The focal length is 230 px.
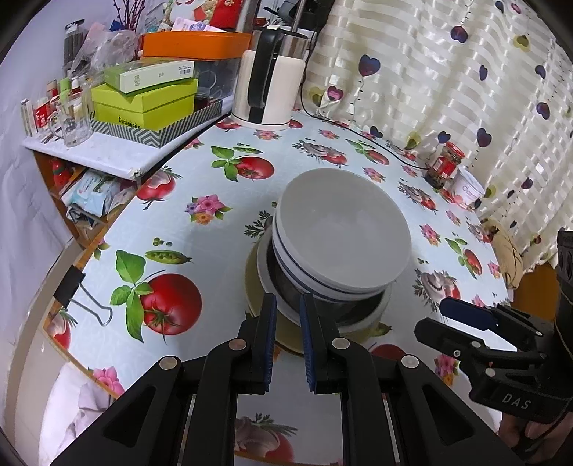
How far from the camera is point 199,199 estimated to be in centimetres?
29.1

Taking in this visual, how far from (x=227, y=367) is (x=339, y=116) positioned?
0.70m

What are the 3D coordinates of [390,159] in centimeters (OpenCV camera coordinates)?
(28.4, -20.4, 55.3)

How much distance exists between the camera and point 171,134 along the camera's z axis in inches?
14.39

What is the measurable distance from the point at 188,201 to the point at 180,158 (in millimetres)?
107

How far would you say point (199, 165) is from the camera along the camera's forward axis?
13.32 inches

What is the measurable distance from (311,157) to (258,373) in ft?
1.37

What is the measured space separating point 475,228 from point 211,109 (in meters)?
0.75

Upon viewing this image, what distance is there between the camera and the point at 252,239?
270 millimetres

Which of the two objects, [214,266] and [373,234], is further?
[214,266]

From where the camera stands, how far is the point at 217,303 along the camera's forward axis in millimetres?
210

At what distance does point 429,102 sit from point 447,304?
2.043 feet

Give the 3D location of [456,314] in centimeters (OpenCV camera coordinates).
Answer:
(15.3, 7.1, 15.1)

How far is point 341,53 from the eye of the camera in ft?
1.56

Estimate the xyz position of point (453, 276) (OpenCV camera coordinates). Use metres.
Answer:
(0.299, 0.074, 0.319)

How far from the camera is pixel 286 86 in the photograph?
0.41 metres

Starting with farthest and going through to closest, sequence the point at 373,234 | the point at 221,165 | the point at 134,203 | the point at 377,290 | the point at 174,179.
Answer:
1. the point at 221,165
2. the point at 174,179
3. the point at 134,203
4. the point at 373,234
5. the point at 377,290

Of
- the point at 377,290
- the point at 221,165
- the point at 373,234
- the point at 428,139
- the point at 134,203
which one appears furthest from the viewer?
the point at 428,139

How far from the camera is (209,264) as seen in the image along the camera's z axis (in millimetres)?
235

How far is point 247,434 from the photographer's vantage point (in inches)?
5.26

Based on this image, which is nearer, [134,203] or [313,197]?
[313,197]

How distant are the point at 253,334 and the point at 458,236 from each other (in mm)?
520

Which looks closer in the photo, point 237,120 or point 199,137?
point 199,137
